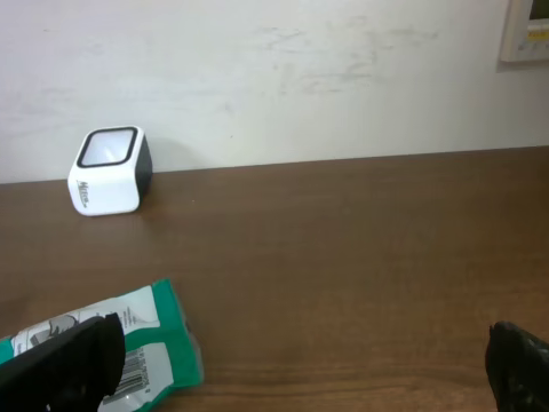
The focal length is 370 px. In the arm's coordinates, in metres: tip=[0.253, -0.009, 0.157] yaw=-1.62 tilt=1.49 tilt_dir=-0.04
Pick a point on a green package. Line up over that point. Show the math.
Green package: pixel (162, 367)
Going straight down, the gripper lands: below the picture
Offset right in the picture ≈ -0.112 m
Offset up in the picture ≈ 0.112 m
Picture right, in the arm's axes = (cos(yaw), sin(yaw)) = (cos(-1.62), sin(-1.62)) = (-0.049, -0.999)
Picture up, in the arm's axes = (-sin(yaw), cos(yaw)) = (0.999, -0.049)
Move = offset right × picture right + offset up × picture up = -0.112 × (-0.049, -0.999) + 0.112 × (0.999, -0.049) = (0.117, 0.106) m
Goal = tip + move = (0.253, -0.009) + (0.117, 0.106) = (0.370, 0.097) m
Distance to move = √(0.117² + 0.106²) = 0.158 m
Lined up already (within 0.02 m)? 0.158 ≥ 0.02, so no
